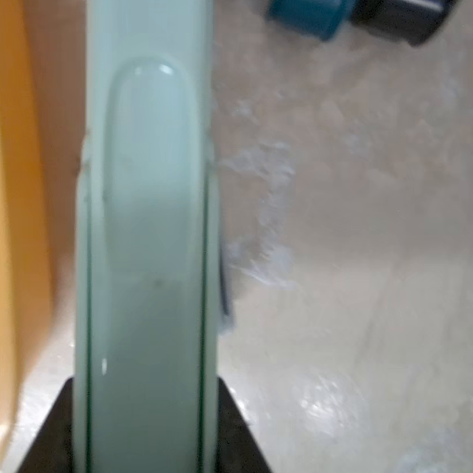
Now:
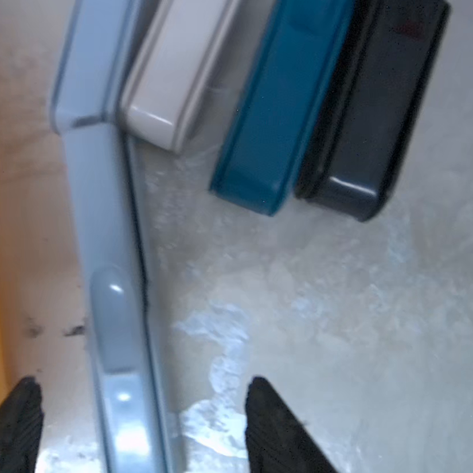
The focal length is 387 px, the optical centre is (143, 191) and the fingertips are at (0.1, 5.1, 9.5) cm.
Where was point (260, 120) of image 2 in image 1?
out of view
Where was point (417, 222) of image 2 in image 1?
[472, 57]
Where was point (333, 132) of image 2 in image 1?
out of view
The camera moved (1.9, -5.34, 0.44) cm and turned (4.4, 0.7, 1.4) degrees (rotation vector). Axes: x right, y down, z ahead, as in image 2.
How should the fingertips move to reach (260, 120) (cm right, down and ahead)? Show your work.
Same point in image 1: out of view, so can't triangulate
Depth ≈ 13.7 cm
Right of the camera = (x - centre x) * depth / focal length = (260 - 143) * 13.7 / 387 = 4.1 cm
Down from the camera = (y - centre y) * depth / focal length = (120 - 191) * 13.7 / 387 = -2.5 cm
From the fingertips = (right, down, depth) - fingertips = (4.1, -2.5, 13.7) - (0.1, 5.1, 9.5) = (4.0, -7.6, 4.2) cm
Between the fingers? no
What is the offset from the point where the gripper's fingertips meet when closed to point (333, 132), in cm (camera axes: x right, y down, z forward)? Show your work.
Same point in image 1: out of view, so can't triangulate
Depth ≈ 13.5 cm
Right of the camera ≈ 6.7 cm
Down from the camera ≈ -1.9 cm
From the fingertips = (right, down, depth) - fingertips = (6.7, -1.9, 13.5) - (0.1, 5.1, 9.5) = (6.6, -7.0, 4.0) cm
Between the fingers? no
